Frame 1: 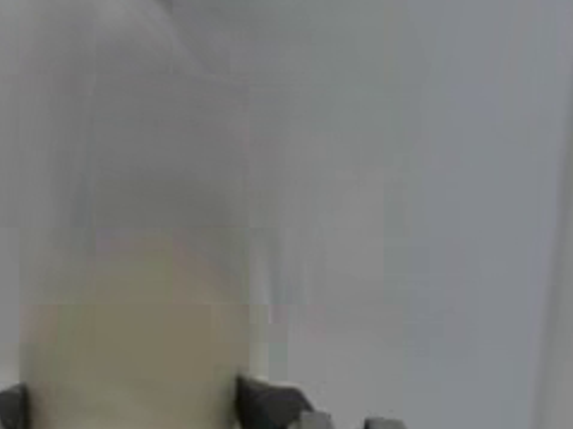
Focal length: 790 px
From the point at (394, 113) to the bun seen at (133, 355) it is 16.2 centimeters.
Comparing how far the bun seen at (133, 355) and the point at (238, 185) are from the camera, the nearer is the bun seen at (133, 355).
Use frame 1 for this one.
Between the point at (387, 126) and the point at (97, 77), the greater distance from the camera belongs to the point at (387, 126).
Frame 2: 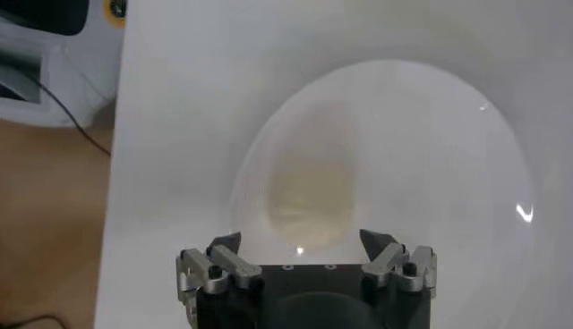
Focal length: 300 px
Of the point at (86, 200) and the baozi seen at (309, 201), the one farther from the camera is the point at (86, 200).
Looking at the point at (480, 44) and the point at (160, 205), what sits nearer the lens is the point at (160, 205).
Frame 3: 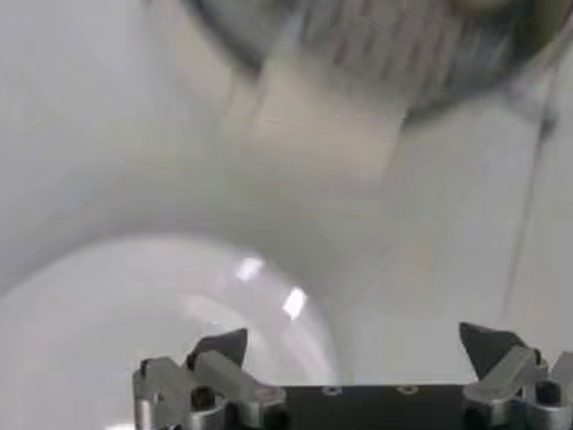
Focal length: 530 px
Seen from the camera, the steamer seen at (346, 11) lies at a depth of 34.4 centimeters.
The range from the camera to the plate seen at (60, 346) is 41.3 centimeters.
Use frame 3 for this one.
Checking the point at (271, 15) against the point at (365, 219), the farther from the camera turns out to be the point at (365, 219).
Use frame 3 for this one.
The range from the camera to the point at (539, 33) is 33.8 centimeters.
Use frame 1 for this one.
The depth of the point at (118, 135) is 24.7 centimeters.
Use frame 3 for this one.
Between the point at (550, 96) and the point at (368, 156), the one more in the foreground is the point at (368, 156).
